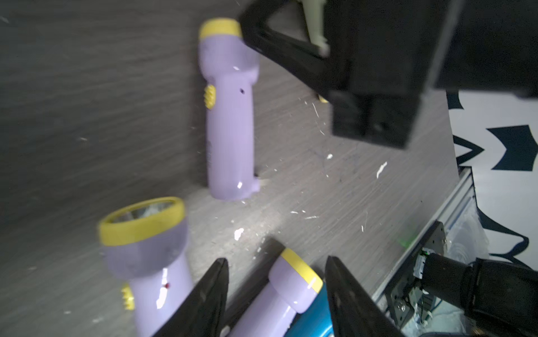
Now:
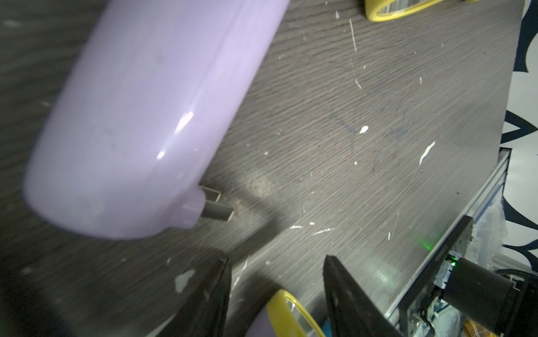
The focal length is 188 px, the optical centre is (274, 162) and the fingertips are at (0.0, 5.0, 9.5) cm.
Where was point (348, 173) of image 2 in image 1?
[323, 181]
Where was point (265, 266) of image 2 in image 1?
[278, 234]
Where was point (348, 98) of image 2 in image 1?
[317, 140]
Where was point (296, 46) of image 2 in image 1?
[286, 120]
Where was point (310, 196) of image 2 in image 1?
[301, 194]
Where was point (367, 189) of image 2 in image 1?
[338, 192]
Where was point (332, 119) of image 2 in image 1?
[309, 151]
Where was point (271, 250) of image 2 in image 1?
[280, 224]
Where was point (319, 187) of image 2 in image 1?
[306, 189]
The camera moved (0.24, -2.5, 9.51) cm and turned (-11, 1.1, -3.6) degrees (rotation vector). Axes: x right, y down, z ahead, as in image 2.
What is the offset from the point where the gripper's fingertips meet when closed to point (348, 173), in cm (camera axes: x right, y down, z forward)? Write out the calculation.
Same point in image 1: (323, 181)
Lens distortion: small
With the camera's turn undone = (323, 181) rotated by (11, -1.1, 3.6) degrees = (319, 148)
Disparity in x = 319 - 348 = -29 px
Pixels from centre = 319 - 274 = 45 px
Depth = (focal length * move right - pixels from centre * move ahead) / disparity = (188 * 0.24 - 45 * 9.51) / (-29) = (45.12 - 427.95) / (-29) = -382.83 / (-29) = 13.2 cm
Right of the camera = (x - centre x) * depth / focal length = (348 - 274) * 13.2 / 188 = 5.2 cm
Down from the camera = (y - centre y) * depth / focal length = (173 - 162) * 13.2 / 188 = 0.8 cm
From the fingertips = (right, down, depth) - fingertips = (5.2, 0.8, 13.2) - (0.0, 5.0, 9.5) = (5.2, -4.2, 3.7) cm
Between the fingers? no
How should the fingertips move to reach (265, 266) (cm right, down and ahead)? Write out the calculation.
Same point in image 1: (278, 234)
Lens distortion: small
With the camera's turn undone = (278, 234) rotated by (11, -1.1, 3.6) degrees = (271, 195)
Disparity in y = 195 - 266 = -71 px
Pixels from centre = 195 - 162 = 33 px
Depth = (focal length * move down - pixels from centre * move ahead) / disparity = (188 * (-2.5) - 33 * 9.51) / (-71) = (-470 - 313.83) / (-71) = -783.83 / (-71) = 11.0 cm
Right of the camera ≈ -0.5 cm
Down from the camera ≈ 5.7 cm
From the fingertips = (right, down, depth) - fingertips = (-0.5, 5.7, 11.0) - (0.0, 5.0, 9.5) = (-0.5, 0.7, 1.5) cm
Between the fingers? maybe
